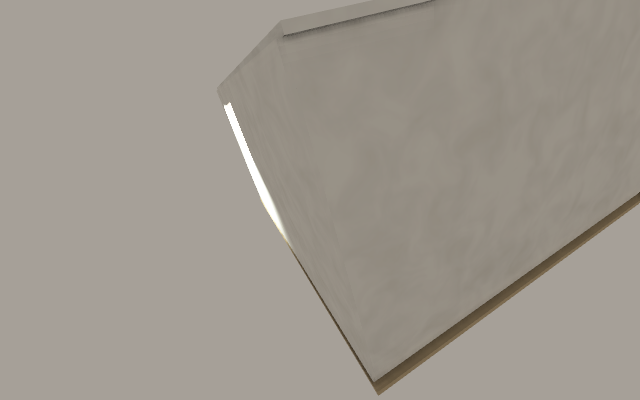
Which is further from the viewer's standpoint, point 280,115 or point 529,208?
point 529,208

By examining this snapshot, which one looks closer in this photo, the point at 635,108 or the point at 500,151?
the point at 500,151

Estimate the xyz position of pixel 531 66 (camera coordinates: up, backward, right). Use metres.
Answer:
(0.913, -1.694, 1.446)

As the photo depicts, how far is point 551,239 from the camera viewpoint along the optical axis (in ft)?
9.061

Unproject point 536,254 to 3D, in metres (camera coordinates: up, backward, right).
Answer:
(-0.601, -2.734, 2.389)

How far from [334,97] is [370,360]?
2093mm

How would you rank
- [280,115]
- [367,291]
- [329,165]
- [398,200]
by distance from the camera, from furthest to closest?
[367,291] → [398,200] → [280,115] → [329,165]

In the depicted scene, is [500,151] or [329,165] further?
[500,151]

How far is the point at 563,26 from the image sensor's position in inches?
66.55

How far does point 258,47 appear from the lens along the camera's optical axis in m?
1.388

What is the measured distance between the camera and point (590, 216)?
2995 millimetres

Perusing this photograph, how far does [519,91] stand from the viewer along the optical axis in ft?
5.674

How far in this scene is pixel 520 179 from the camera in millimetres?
2105

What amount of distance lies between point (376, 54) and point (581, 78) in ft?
6.489

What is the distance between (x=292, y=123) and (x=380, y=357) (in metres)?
2.071

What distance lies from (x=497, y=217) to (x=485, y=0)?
63.44 inches

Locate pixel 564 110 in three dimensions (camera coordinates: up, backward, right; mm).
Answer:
(733, -2028, 2002)

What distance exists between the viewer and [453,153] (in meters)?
1.669

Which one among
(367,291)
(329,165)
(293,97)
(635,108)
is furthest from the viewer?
(635,108)

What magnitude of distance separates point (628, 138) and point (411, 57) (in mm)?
3203

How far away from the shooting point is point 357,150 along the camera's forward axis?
135.5 centimetres

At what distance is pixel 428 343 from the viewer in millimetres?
2408

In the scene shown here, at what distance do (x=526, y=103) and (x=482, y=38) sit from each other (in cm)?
70.2
